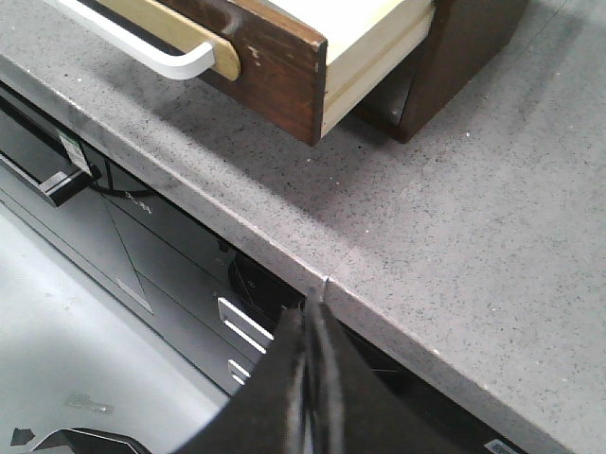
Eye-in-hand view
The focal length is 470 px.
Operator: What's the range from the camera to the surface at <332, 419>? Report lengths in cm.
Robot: Somewhere near 6.9 centimetres.
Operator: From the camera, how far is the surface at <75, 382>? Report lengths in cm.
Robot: Somewhere near 116.9 centimetres.
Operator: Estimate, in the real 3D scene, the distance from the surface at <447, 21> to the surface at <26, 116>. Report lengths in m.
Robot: I get 0.537 metres.
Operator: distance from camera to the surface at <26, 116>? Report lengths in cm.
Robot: That's 61.6 centimetres.
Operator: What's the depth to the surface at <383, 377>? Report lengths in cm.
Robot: Around 43.1 centimetres.
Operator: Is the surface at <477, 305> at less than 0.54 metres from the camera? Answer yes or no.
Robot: Yes
